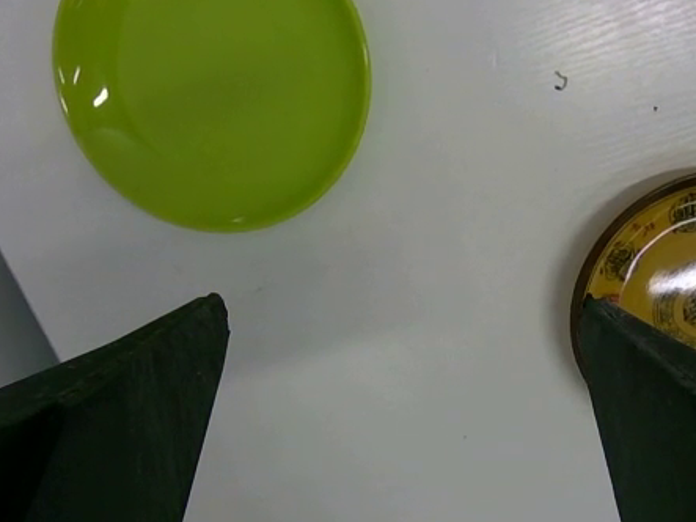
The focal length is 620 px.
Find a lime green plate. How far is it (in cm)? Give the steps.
Pixel: (212, 62)
Edge pixels: (54, 66), (369, 66)
Size in the image = 369 − 54 = 315 px
Actual size ≈ 15.0 cm
Distance from the camera = focal length × actual size / size in the image = 620 × 15.0 / 315 = 29.5 cm
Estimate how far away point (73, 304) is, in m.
0.339
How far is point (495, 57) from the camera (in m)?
0.299
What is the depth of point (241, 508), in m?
0.371
